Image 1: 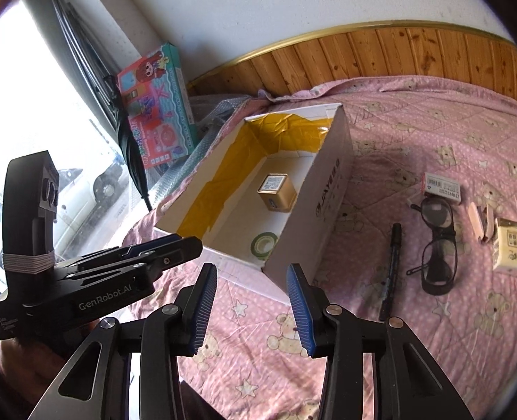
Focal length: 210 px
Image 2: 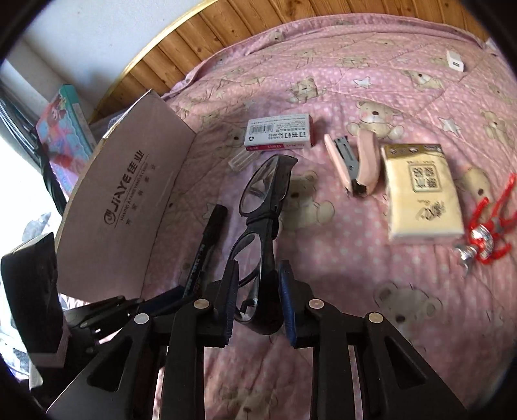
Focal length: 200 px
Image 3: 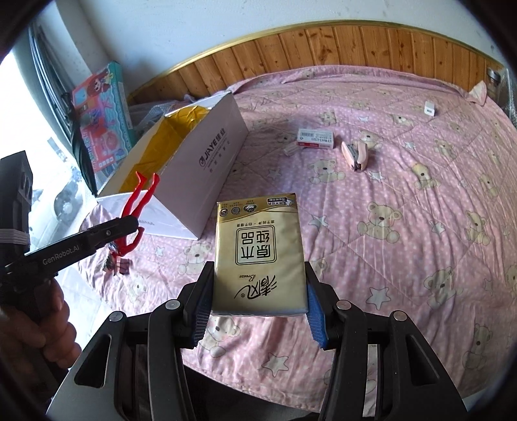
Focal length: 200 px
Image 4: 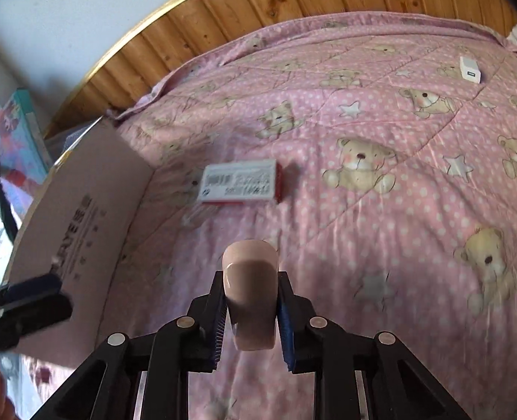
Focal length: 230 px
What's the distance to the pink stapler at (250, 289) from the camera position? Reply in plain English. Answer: Roughly 9.4 centimeters from the viewpoint.
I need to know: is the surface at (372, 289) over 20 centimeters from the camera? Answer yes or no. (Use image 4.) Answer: no
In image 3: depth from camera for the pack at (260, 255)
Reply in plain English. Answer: Looks like 10.6 centimeters.
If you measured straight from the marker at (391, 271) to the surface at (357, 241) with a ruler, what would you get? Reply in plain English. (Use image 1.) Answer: I'd say 7.2 centimeters.
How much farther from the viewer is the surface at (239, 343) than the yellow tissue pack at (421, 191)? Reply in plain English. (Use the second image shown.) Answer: By about 3.8 centimeters.
